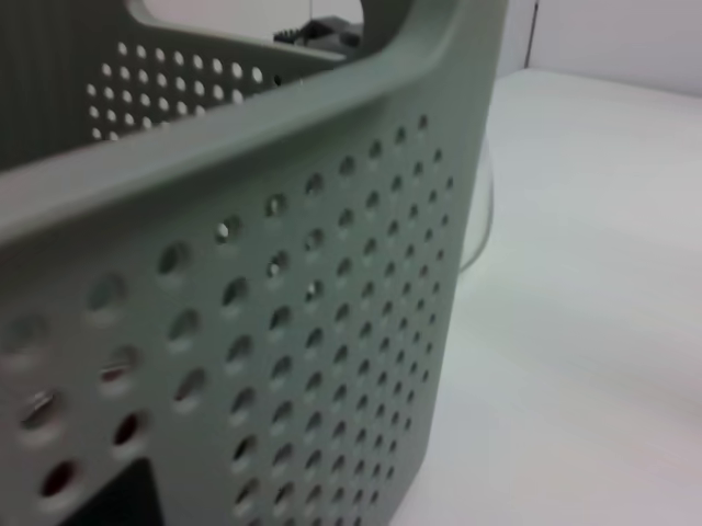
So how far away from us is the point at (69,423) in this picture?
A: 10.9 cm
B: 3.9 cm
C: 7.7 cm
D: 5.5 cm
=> C
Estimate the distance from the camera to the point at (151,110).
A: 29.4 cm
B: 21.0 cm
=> A
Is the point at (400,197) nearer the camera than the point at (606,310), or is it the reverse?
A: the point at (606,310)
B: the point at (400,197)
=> B
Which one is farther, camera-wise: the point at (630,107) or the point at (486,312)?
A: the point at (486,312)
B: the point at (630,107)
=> B
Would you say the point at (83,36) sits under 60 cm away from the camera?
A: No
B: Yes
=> B
